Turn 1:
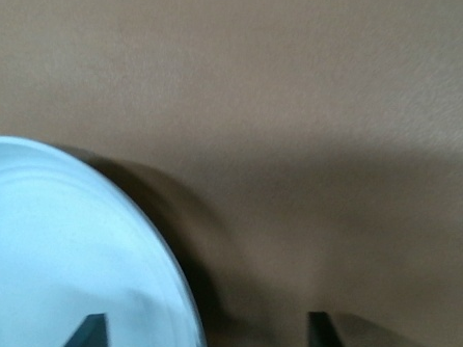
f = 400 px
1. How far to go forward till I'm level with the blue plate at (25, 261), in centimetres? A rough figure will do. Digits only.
5
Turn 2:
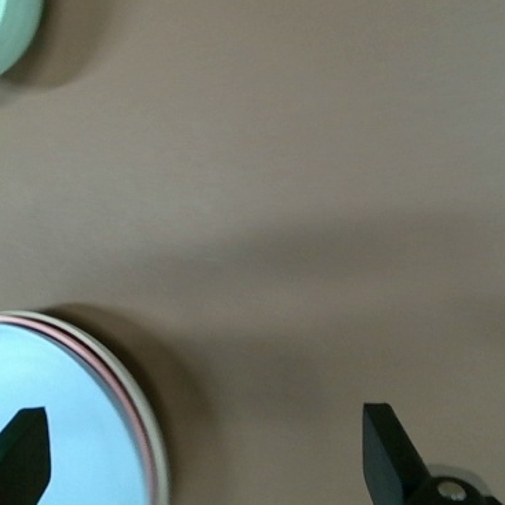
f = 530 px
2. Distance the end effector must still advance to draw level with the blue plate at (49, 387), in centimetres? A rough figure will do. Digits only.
17
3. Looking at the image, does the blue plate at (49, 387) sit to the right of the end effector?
nope
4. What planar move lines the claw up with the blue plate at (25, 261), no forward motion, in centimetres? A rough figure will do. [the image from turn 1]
left 10, then up 1
